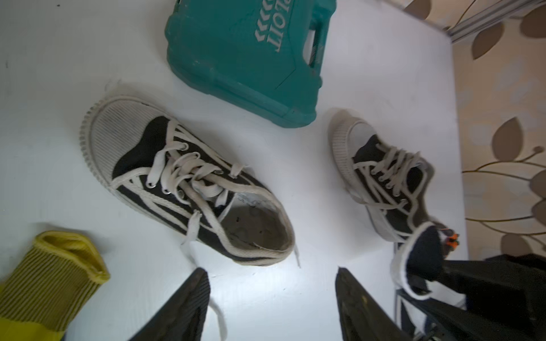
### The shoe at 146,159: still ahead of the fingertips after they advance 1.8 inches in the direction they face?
yep

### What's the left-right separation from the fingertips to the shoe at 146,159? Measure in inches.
4.7 to the left

